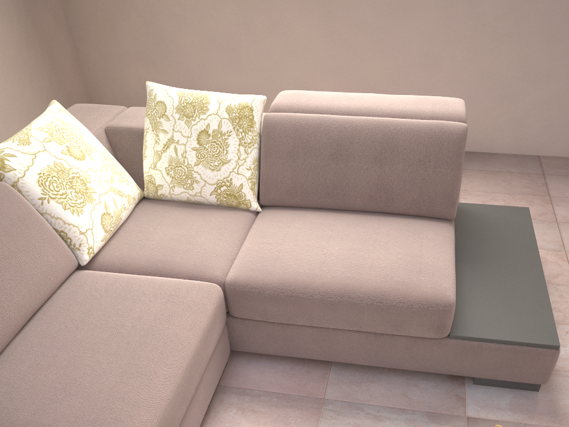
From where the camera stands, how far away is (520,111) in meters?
3.58

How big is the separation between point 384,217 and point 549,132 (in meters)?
1.92

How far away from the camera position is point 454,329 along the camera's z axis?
184cm

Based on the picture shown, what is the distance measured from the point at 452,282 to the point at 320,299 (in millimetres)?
449

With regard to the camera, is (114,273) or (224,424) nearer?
(224,424)

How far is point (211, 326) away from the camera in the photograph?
1.77 m

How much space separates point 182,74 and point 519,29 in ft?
6.72

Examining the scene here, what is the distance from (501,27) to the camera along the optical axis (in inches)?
135

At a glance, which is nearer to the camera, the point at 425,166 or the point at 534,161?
the point at 425,166

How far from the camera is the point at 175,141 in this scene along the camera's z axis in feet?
7.67

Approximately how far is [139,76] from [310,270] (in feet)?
8.49

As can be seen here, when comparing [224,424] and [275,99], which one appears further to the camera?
[275,99]

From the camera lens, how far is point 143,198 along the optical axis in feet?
7.99

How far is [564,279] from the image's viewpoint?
2.47 m

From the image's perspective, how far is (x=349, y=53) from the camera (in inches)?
144

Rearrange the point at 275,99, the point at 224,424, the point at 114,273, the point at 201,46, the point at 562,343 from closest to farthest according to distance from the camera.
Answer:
the point at 224,424, the point at 114,273, the point at 562,343, the point at 275,99, the point at 201,46

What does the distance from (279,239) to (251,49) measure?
202 centimetres

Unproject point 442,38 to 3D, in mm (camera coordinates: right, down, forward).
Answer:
(911, -973, 3512)

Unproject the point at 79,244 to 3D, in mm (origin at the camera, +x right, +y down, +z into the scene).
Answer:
(-708, 110, 1983)

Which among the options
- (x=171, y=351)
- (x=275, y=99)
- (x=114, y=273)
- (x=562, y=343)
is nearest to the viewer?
(x=171, y=351)

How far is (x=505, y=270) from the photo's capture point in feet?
7.04

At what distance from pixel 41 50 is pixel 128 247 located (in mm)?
2104

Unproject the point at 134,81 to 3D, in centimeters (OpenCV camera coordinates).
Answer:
(-99, -83, 407)
